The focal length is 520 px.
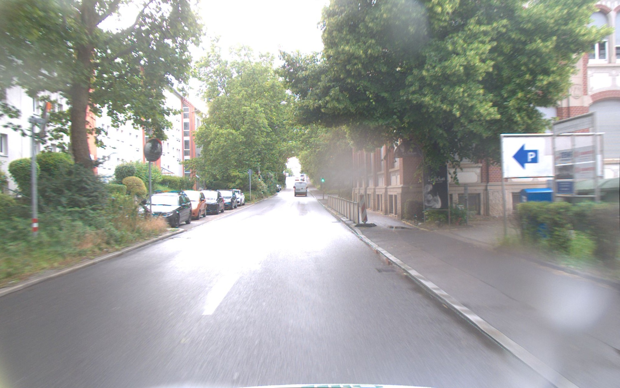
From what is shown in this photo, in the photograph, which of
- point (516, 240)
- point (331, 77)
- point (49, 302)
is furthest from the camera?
point (331, 77)

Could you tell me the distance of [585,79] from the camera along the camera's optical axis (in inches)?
928

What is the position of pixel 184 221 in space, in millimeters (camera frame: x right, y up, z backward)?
(-6083, -1345, -24210)

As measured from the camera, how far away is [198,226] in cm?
2360

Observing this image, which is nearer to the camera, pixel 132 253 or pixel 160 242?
pixel 132 253

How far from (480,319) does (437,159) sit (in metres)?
12.5

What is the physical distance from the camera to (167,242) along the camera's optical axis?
16038 millimetres

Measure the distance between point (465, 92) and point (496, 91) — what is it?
9.07ft

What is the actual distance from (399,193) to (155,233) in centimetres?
1122

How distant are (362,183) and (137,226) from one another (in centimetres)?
2556

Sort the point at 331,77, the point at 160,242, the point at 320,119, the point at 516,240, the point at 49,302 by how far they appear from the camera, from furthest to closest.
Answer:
the point at 320,119 → the point at 331,77 → the point at 160,242 → the point at 516,240 → the point at 49,302

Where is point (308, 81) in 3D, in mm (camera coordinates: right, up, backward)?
(-250, 4197, -21041)

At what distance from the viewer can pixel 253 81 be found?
56.0 meters

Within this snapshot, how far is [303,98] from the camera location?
20446mm

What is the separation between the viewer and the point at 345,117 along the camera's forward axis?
18.7 m

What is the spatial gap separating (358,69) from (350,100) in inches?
45.0

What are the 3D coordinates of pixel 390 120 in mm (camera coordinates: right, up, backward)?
(2482, 2211, -17124)

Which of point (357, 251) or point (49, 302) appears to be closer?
point (49, 302)

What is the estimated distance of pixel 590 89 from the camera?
931 inches

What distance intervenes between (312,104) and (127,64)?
6942 millimetres

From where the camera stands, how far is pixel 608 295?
714cm

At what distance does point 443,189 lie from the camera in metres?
18.8

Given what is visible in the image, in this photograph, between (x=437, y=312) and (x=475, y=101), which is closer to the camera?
(x=437, y=312)
